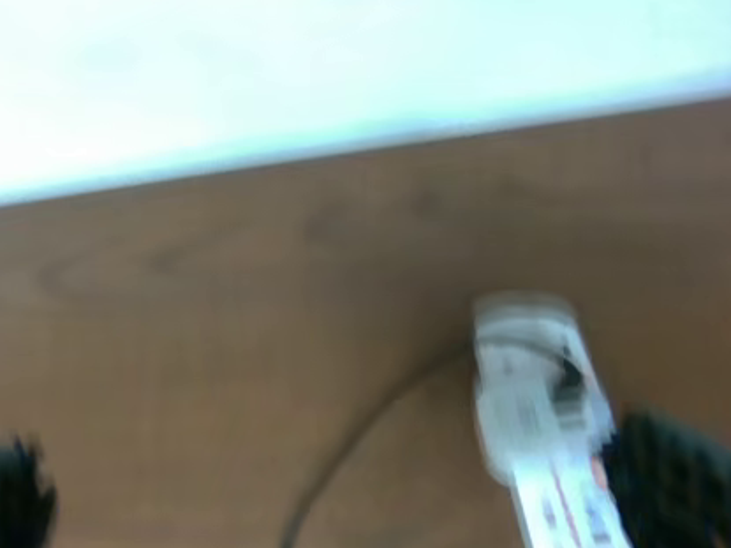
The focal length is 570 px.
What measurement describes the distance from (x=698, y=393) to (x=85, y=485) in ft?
1.295

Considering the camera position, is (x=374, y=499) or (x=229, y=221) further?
(x=229, y=221)

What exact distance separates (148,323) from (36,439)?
113 millimetres

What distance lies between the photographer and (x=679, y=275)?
416 millimetres

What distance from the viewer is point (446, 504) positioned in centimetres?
34.6

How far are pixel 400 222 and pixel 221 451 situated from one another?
218 mm

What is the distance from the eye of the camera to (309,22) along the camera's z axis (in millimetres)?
433

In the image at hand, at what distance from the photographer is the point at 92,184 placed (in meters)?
0.514

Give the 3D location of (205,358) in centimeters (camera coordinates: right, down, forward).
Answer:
(-11.7, 6.2, 40.8)

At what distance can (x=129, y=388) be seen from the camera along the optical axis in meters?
0.400

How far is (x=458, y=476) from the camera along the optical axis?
35.4 cm

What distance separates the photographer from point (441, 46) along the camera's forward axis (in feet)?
1.535

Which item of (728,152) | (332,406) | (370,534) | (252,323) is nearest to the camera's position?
(370,534)

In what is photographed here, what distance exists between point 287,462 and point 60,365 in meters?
0.195

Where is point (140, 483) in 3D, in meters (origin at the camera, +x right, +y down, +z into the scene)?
(-0.148, 0.138, 0.363)

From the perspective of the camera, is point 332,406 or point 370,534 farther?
point 332,406

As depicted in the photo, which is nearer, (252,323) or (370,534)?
(370,534)

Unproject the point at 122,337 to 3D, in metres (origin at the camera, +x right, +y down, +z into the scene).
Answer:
(-0.187, 0.049, 0.423)

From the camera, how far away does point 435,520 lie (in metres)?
0.341

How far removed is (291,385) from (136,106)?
28.1cm

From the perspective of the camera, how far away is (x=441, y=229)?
0.452 metres

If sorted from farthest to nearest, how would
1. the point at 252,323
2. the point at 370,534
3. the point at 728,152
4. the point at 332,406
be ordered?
the point at 728,152, the point at 252,323, the point at 332,406, the point at 370,534

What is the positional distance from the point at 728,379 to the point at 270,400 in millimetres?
288
